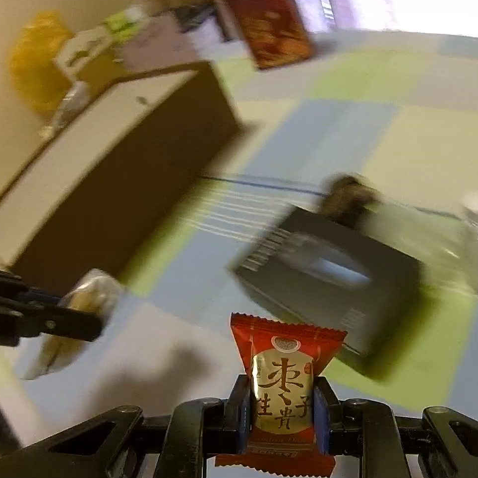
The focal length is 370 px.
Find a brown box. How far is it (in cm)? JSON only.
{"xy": [90, 196], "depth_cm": 34.0}
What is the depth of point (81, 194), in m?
0.330
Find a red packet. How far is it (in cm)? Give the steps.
Pixel: (283, 357)
Endpoints: (273, 473), (289, 324)
Apparent span = √((289 − 273)² + (473 − 324)²) = 150 px
Actual span ≈ 5.7 cm
Depth = focal length × actual span / apparent span = 370 × 5.7 / 150 = 14.1 cm
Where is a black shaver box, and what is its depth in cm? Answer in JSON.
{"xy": [313, 269], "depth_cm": 26.6}
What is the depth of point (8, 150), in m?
1.334
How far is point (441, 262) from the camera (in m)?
0.284
